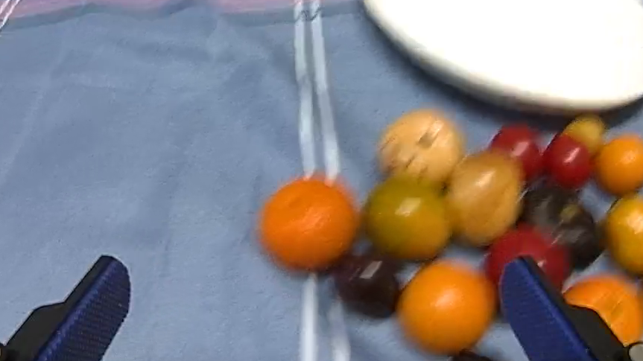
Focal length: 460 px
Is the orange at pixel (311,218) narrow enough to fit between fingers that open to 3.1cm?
No.
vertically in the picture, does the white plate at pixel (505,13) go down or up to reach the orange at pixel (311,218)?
Down.
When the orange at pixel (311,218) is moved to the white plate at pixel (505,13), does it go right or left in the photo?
Right.
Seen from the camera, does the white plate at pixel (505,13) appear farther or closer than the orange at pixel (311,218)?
Farther.
